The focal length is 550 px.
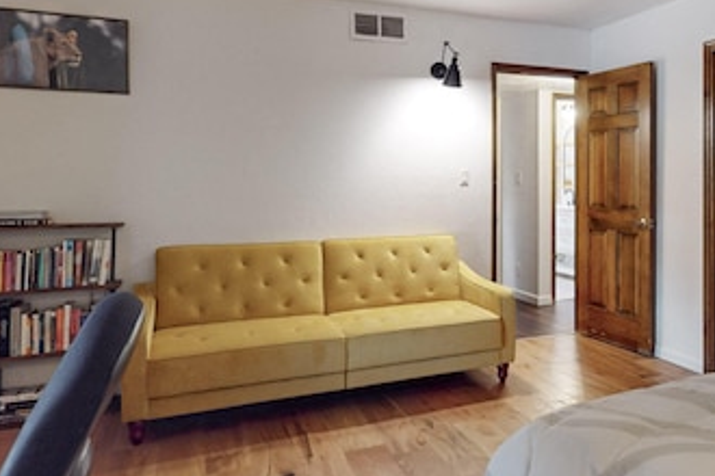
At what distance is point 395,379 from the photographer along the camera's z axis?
10.4ft

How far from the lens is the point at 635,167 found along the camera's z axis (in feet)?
12.6

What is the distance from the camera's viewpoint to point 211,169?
3.49 meters

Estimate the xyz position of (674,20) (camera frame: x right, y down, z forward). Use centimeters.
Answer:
(219, -150, 351)

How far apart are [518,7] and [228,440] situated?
3.26 meters

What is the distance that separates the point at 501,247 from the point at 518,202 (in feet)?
1.80

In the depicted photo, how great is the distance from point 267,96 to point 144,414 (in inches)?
76.4

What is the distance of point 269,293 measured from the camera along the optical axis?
346 cm

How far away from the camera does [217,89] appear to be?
3.45 meters

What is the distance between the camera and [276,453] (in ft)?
8.90

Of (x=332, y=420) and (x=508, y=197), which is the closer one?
(x=332, y=420)

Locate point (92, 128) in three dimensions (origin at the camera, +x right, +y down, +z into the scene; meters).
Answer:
(-1.51, -0.65, 3.25)

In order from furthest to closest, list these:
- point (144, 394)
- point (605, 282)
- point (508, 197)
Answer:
1. point (508, 197)
2. point (605, 282)
3. point (144, 394)

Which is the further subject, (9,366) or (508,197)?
(508,197)

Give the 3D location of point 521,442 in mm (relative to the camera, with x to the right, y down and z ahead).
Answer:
(485, 587, 1655)

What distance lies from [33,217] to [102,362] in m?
2.40

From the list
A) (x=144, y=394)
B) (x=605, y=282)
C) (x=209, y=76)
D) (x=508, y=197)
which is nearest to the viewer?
(x=144, y=394)

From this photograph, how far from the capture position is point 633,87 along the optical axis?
12.4 feet

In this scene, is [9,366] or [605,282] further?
[605,282]

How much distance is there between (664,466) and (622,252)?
3.07 meters

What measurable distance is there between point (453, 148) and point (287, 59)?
1.35 m

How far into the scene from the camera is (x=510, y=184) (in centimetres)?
574

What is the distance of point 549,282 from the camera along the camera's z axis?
5475 mm
